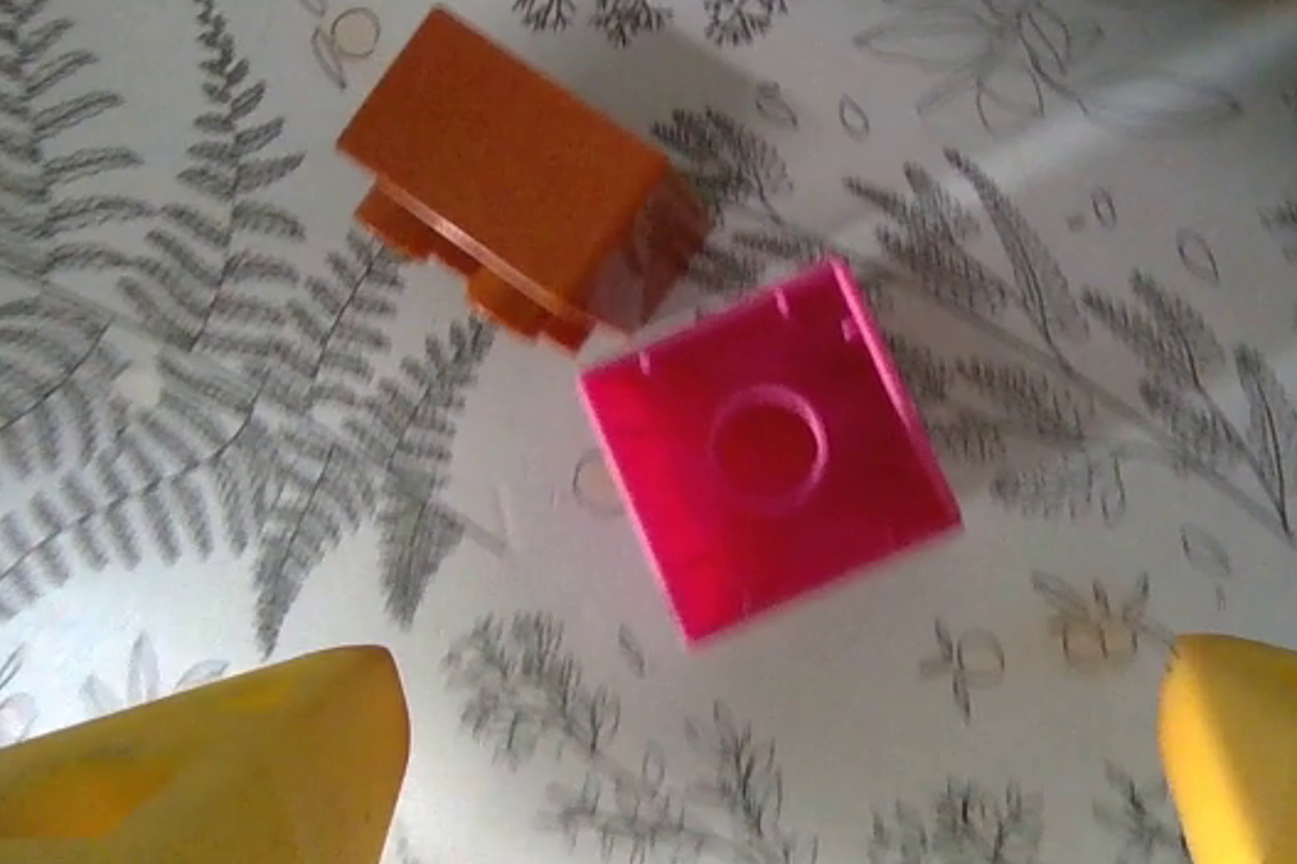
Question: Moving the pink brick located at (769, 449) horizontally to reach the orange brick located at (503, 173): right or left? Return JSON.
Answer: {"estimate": "left"}

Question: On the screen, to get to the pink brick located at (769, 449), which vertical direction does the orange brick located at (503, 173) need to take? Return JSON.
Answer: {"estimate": "down"}

